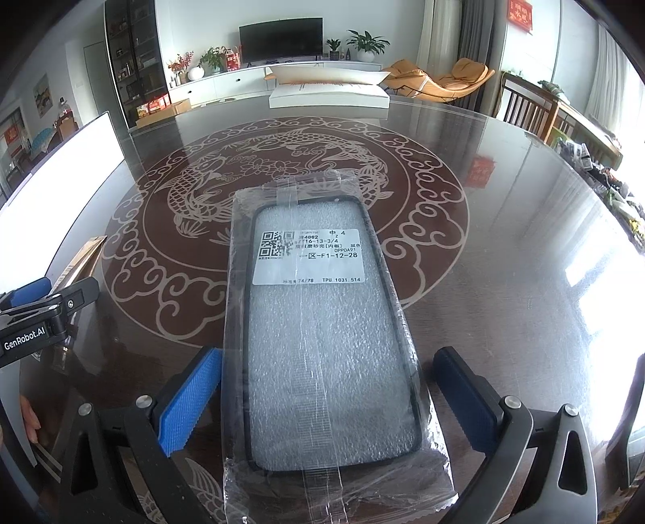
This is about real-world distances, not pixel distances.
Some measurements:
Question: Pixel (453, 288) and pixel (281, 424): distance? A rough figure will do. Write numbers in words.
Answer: Twelve centimetres.

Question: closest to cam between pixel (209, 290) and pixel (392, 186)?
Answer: Pixel (209, 290).

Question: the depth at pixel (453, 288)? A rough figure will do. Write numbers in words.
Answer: Fourteen centimetres.

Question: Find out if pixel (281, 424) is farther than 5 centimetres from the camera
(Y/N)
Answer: Y.

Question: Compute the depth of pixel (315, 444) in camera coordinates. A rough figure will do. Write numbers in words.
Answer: Eight centimetres.

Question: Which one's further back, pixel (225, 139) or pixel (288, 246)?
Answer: Pixel (225, 139).

